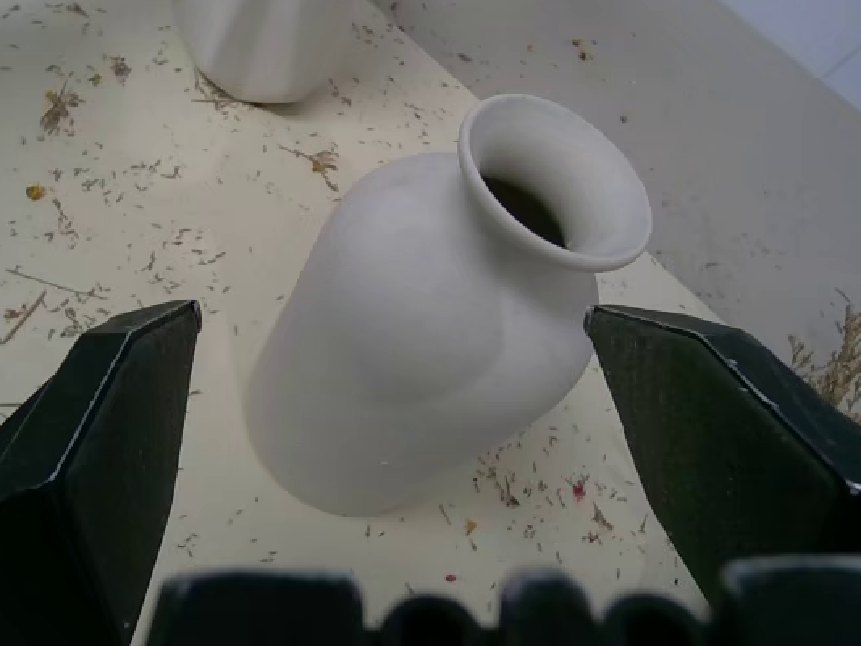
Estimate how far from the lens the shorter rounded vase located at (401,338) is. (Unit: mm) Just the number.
137
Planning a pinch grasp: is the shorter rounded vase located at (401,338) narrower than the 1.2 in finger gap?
No
